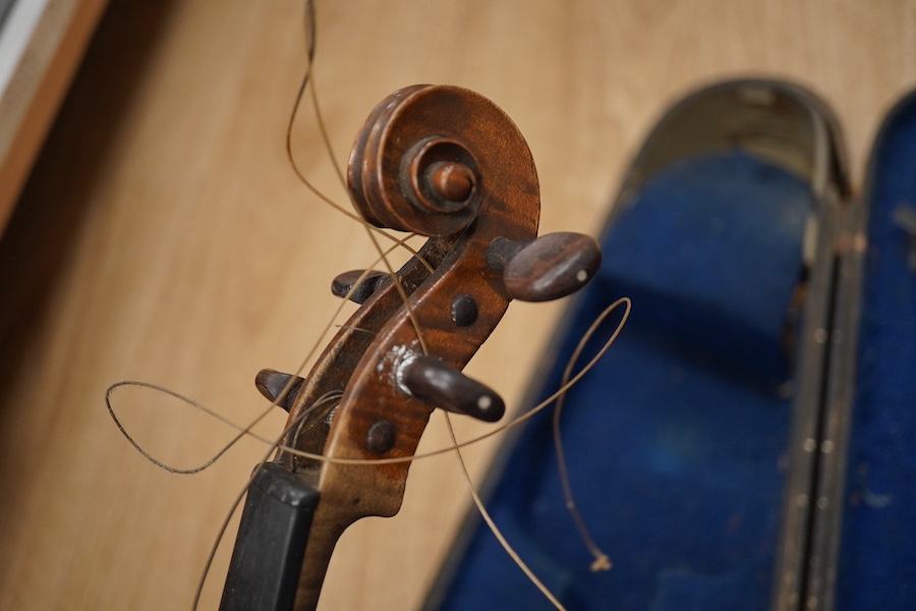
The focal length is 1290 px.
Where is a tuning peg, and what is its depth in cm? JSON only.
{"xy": [545, 265], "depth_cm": 31.7}
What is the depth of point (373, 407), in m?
0.340
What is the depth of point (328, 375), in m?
0.355
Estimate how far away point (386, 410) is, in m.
0.342
